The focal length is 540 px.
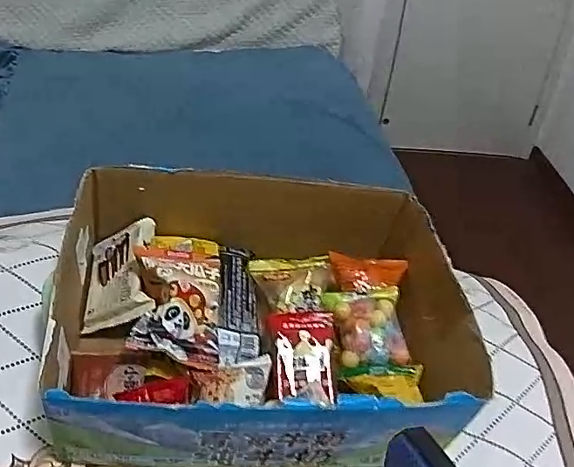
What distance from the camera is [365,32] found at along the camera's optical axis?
6.003 ft

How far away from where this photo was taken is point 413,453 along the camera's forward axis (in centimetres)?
10.2

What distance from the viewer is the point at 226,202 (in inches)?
20.37

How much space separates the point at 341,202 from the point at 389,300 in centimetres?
11.0

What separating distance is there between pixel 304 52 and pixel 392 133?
2.067 feet

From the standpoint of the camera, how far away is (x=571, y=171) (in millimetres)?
2123

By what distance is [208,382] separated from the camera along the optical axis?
15.94 inches

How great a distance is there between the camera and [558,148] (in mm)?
2195

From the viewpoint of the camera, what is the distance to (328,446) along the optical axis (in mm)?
381

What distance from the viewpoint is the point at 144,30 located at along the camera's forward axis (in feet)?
5.205

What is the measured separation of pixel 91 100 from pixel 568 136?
76.23 inches

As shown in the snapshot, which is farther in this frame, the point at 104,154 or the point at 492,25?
the point at 492,25

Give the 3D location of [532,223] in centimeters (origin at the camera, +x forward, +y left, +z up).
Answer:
(202.3, -100.7, 5.4)

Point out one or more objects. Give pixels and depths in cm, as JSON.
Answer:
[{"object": "black bar", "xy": [239, 304], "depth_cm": 48.2}, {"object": "blue bed sheet", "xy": [191, 112], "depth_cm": 136.5}, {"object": "cardboard box", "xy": [453, 286], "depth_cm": 46.4}, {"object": "red packet", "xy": [302, 358], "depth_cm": 45.0}, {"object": "panda packet", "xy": [178, 326], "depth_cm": 41.0}]

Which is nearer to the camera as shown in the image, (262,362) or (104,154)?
(262,362)

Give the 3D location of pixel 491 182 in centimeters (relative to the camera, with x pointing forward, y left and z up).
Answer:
(218.0, -88.4, 22.2)

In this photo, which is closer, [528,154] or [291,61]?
[291,61]

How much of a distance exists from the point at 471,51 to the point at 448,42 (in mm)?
117
